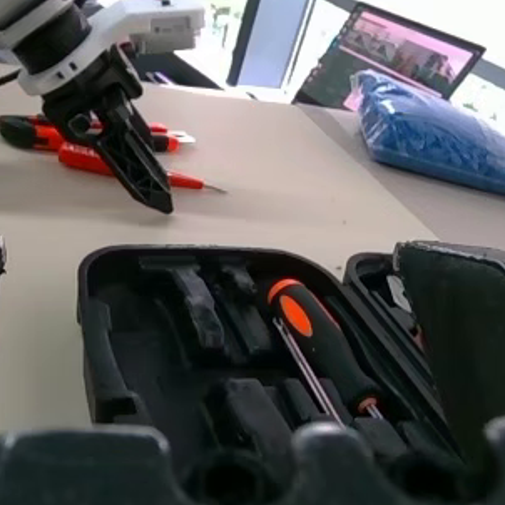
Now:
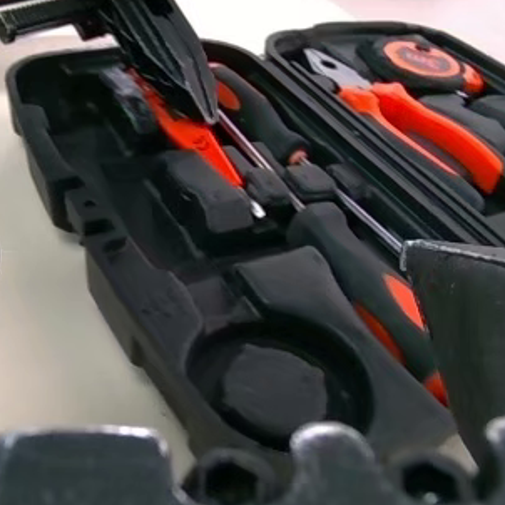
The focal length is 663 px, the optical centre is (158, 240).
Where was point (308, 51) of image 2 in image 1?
[390, 278]
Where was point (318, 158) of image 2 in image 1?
[390, 409]
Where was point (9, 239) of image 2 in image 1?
hidden
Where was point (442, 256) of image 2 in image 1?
on the gripper
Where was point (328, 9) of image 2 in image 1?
[413, 226]
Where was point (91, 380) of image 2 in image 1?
out of view
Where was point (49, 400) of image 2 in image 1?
out of view
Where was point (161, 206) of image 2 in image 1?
[213, 437]
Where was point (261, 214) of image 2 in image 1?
hidden
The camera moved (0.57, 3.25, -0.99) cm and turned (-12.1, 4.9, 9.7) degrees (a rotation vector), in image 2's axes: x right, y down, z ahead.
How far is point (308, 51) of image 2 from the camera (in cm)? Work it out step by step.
Match in image 1: (390, 278)
Lens distortion: small
Without the rotation = (390, 278) rotated by (12.1, -4.9, -9.7) degrees = (323, 104)
Shift in y = 104 - 51 = 53 px
Pixels from centre = 104 - 240 = -136 px
Depth = (focal length · move down - pixels from centre · move ahead) / shift = (663 · 3.25 - (-136) · (-0.99)) / 53 = (2154.75 - 134.64) / 53 = 2020.11 / 53 = 38.1 cm
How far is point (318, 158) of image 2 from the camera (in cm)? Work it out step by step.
Match in image 1: (390, 409)
Lens distortion: small
Without the rotation = (390, 409) rotated by (12.1, -4.9, -9.7) degrees = (336, 229)
Shift in y = 229 - 158 = 71 px
Pixels from centre = 229 - 240 = -11 px
Depth = (focal length · move down - pixels from centre · move ahead) / shift = (663 · 3.25 - (-11) · (-0.99)) / 71 = (2154.75 - 10.89) / 71 = 2143.86 / 71 = 30.2 cm
